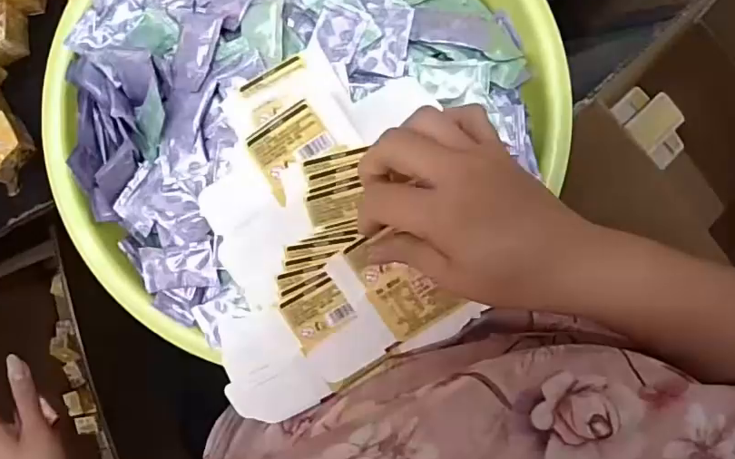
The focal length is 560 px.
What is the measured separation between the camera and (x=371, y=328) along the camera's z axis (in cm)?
34.4

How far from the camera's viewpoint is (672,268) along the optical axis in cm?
24.9

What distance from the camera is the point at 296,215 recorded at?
1.079ft

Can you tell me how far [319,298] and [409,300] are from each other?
56 millimetres

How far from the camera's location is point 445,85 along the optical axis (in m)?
0.347

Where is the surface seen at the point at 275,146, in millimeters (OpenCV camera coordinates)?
(-54, -48, 321)

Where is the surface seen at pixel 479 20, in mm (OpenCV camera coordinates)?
(78, -143, 359)

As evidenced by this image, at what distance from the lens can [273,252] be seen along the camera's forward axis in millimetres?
335

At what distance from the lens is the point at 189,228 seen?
0.349 metres

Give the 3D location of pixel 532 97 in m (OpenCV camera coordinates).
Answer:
(0.112, -0.089, 0.358)

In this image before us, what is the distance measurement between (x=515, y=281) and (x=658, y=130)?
0.898m

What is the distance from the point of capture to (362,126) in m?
0.325

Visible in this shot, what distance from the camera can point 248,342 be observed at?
0.348m

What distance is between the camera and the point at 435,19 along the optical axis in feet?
1.175
